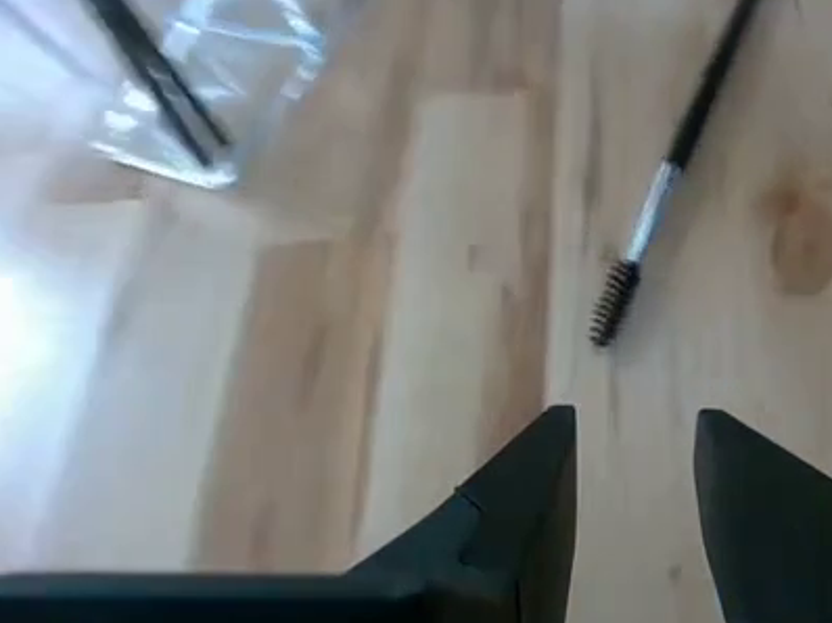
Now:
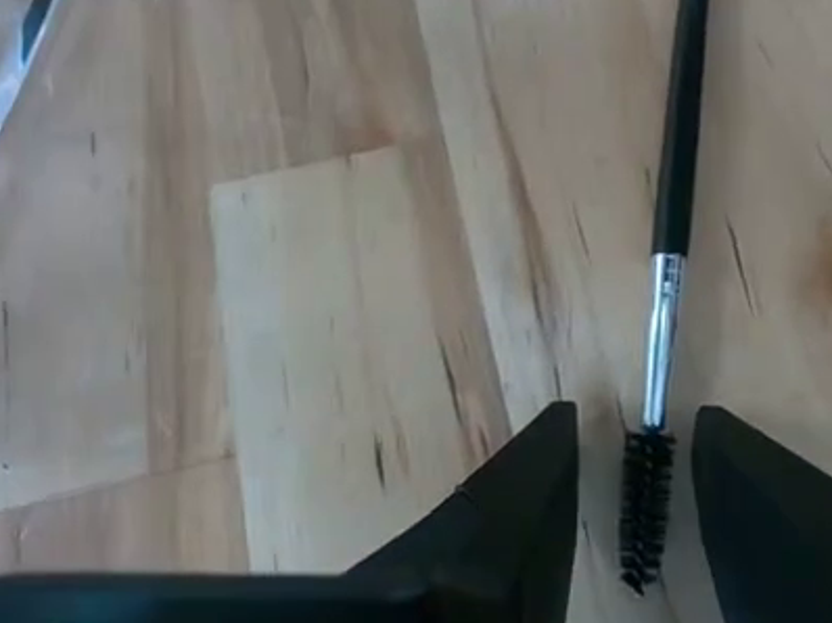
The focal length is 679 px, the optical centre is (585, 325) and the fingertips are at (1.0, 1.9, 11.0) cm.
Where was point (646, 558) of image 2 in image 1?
[608, 332]
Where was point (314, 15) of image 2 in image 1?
[501, 11]
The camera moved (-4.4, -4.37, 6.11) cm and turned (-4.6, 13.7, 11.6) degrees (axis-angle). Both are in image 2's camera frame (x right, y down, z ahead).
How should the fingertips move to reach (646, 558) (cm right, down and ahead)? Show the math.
In image 1: (608, 332)
Lens distortion: small
Without the rotation = (608, 332) rotated by (4.6, -13.7, -11.6) degrees = (440, 289)
Parallax in y = 289 - 558 = -269 px
Pixels from centre = 289 - 325 = -36 px
Depth = (focal length · move down - pixels from centre · move ahead) / parallax = (679 · (-4.37) - (-36) · 6.11) / (-269) = (-2967.23 - (-219.96)) / (-269) = -2747.27 / (-269) = 10.2 cm
Right of the camera = (x - centre x) · depth / focal length = (646 - 585) · 10.2 / 679 = 0.9 cm
Down from the camera = (y - centre y) · depth / focal length = (558 - 325) · 10.2 / 679 = 3.5 cm
Offset = (right, down, depth) - fingertips = (0.9, 3.5, 10.2) - (1.0, 1.9, 11.0) = (-0.1, 1.6, -0.8) cm
If I closed now, would that point be between the fingertips? maybe
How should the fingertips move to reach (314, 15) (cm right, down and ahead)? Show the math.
In image 1: (501, 11)
Lens distortion: small
Without the rotation = (501, 11) rotated by (4.6, -13.7, -11.6) degrees = (244, -41)
Parallax in x = 244 - 314 = -70 px
Pixels from centre = 244 - 585 = -341 px
Depth = (focal length · move right - pixels from centre · move ahead) / parallax = (679 · (-4.4) - (-341) · 6.11) / (-70) = (-2987.6 - (-2083.51)) / (-70) = -904.09 / (-70) = 12.9 cm
Right of the camera = (x - centre x) · depth / focal length = (314 - 585) · 12.9 / 679 = -5.1 cm
Down from the camera = (y - centre y) · depth / focal length = (15 - 325) · 12.9 / 679 = -5.9 cm
Offset = (right, down, depth) - fingertips = (-5.1, -5.9, 12.9) - (1.0, 1.9, 11.0) = (-6.1, -7.8, 1.9) cm
If I closed now, would that point be between the fingertips? no
